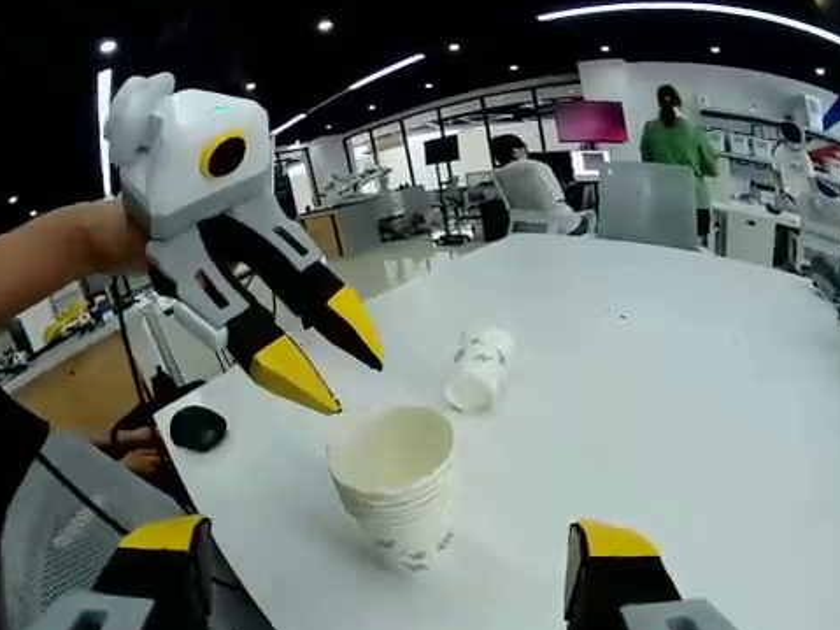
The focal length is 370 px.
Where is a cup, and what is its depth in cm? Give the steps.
Location: (483, 353)
Edges: (465, 411), (490, 329)
Apparent size = √((490 − 465)² + (411 − 329)²) = 86 px
Actual size ≈ 9.5 cm
Distance = focal length × actual size ÷ apparent size = 370 × 9.5 ÷ 86 = 40.9 cm
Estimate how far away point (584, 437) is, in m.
0.31
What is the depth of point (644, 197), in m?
1.15
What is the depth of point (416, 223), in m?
5.06
